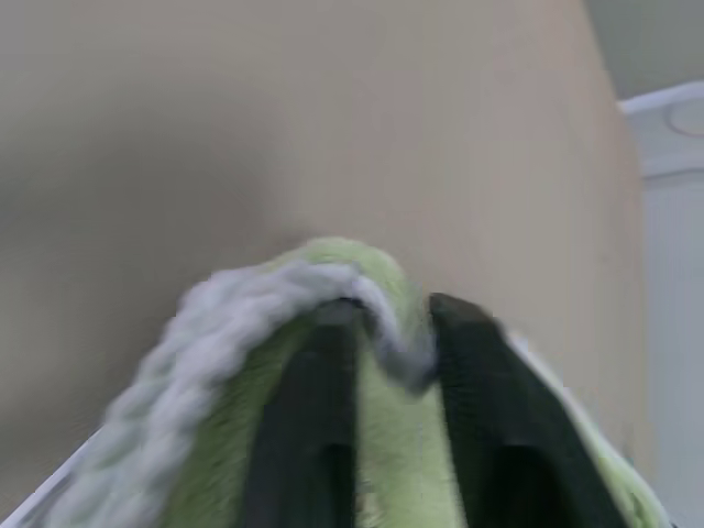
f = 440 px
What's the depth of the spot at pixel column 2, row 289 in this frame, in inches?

Looks like 2.9 in.

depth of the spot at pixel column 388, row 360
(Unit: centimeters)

Its depth is about 8.8 cm.

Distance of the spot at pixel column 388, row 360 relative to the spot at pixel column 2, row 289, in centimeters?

Estimated: 7.0 cm.

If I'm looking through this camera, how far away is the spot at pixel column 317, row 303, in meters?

Around 0.089 m.

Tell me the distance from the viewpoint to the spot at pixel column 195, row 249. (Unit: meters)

That's 0.096 m.

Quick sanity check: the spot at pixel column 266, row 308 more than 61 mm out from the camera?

yes

